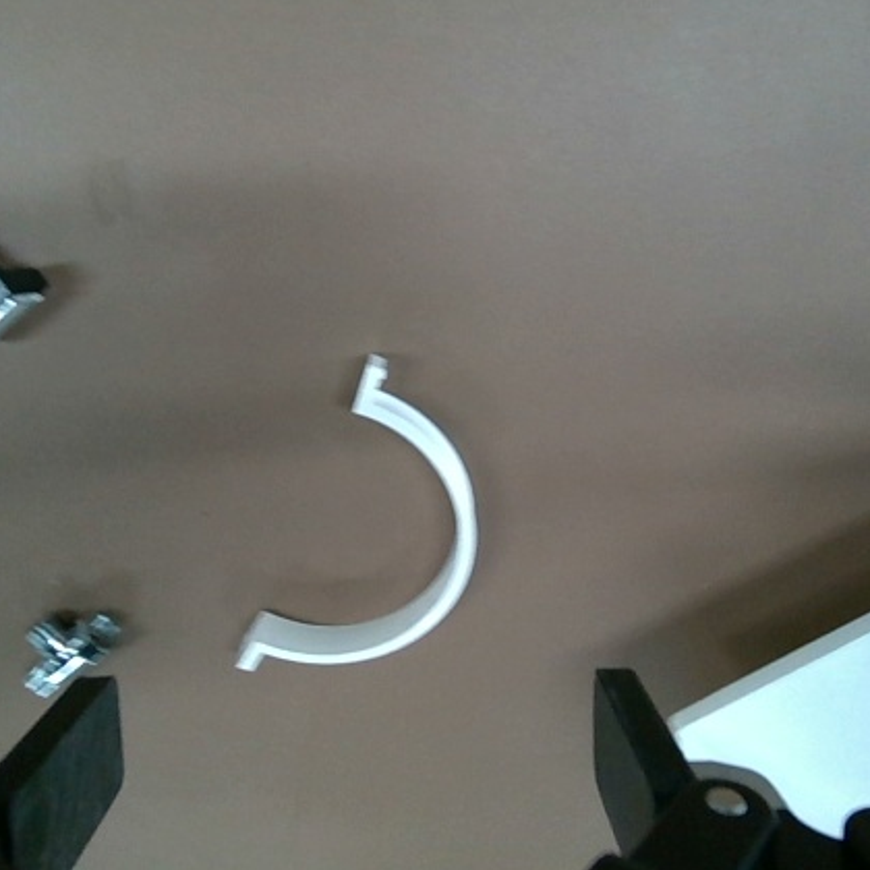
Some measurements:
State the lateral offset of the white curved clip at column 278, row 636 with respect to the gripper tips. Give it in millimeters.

67 millimeters left

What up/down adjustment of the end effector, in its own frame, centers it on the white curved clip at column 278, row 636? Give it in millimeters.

107 millimeters down

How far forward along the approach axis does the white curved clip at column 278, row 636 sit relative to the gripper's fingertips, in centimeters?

approx. 28.6 centimeters

